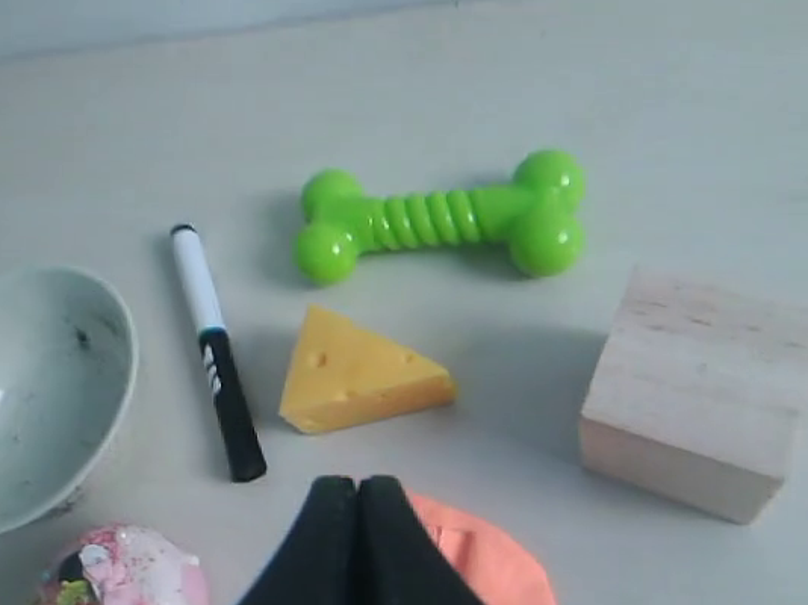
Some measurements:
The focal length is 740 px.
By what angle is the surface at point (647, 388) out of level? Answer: 1°.
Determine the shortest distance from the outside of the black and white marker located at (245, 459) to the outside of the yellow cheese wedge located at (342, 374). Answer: 0.020 m.
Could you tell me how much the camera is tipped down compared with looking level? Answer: 60°.
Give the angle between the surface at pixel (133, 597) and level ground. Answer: 36°.
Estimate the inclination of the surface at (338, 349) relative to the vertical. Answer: 88°.
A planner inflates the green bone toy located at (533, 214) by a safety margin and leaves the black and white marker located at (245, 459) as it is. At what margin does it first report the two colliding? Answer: 0.046 m.
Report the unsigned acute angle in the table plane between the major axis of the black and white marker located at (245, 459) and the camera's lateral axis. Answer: 69°.
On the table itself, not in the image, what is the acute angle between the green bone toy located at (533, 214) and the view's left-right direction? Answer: 5°.
